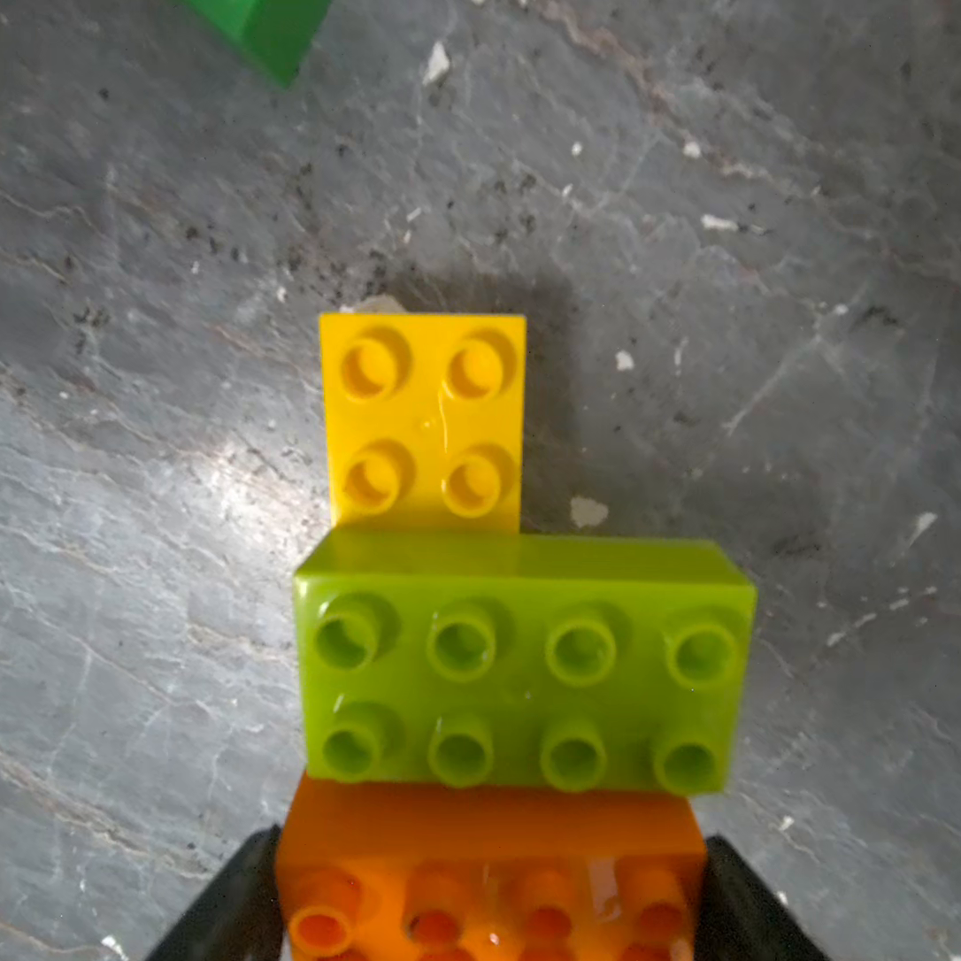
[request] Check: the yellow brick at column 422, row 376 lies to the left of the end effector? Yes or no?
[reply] Yes.
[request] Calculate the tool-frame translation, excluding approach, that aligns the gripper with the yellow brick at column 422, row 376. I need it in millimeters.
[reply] Left: 12 millimeters, then up: 66 millimeters.
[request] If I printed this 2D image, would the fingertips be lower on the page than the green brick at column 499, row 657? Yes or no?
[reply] Yes.
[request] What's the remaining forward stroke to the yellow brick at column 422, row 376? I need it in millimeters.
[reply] 28 millimeters.
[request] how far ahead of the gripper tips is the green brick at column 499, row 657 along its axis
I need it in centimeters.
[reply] 0.5 centimeters.
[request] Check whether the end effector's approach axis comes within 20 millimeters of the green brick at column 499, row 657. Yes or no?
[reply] No.
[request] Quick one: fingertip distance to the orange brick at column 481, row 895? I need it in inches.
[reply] 0.4 inches.
